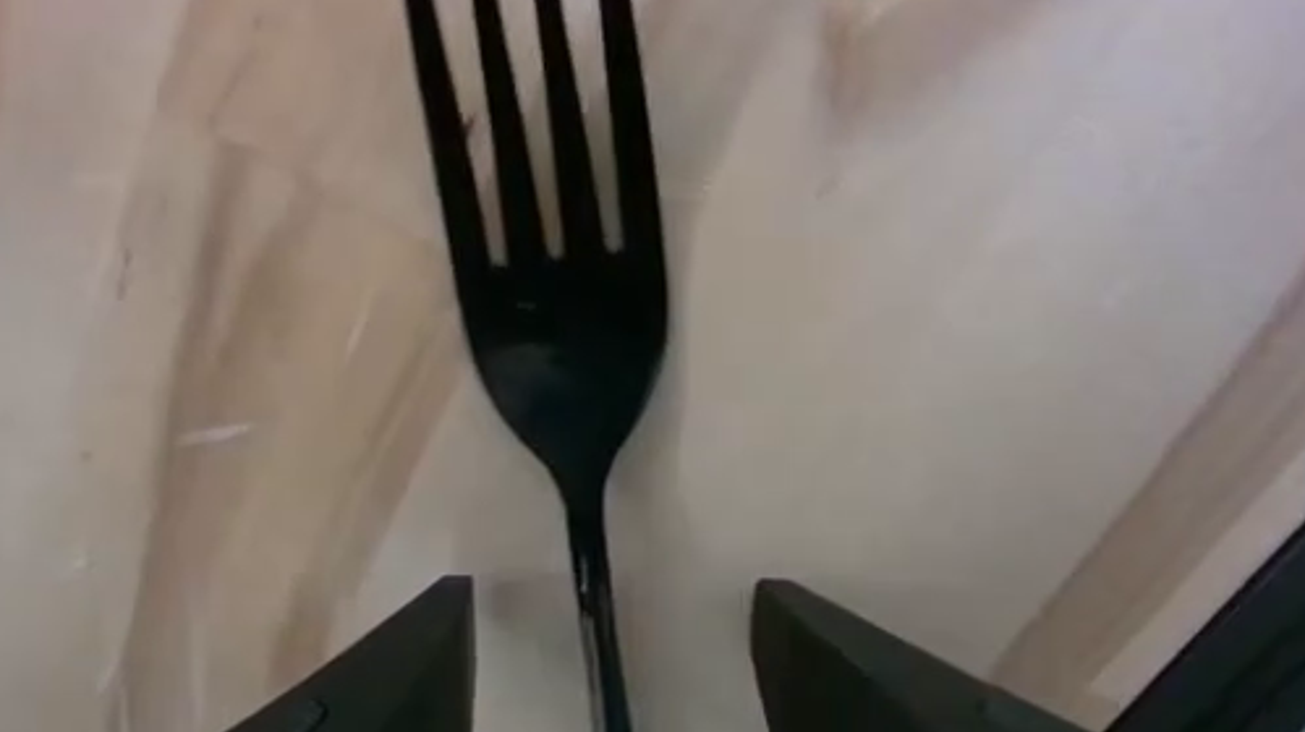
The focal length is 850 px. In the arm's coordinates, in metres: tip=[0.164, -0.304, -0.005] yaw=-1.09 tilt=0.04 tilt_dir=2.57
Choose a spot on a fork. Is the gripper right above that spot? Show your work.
Fork: at (566, 312)
Spot straight below the gripper: (619, 611)
Error right in the picture ≈ -0.007 m
Error up in the picture ≈ 0.039 m
Picture right, in the arm's axes = (cos(yaw), sin(yaw)) = (cos(-1.09), sin(-1.09)) = (0.462, -0.887)
Picture up, in the arm's axes = (-sin(yaw), cos(yaw)) = (0.887, 0.462)
Move = error right × picture right + error up × picture up = -0.007 × (0.462, -0.887) + 0.039 × (0.887, 0.462) = (0.031, 0.024) m
Goal = tip + move = (0.164, -0.304) + (0.031, 0.024) = (0.195, -0.280) m
Length of the move = √(0.031² + 0.024²) = 0.039 m
Lined up (within 0.02 m)? 0.039 ≥ 0.02, so no
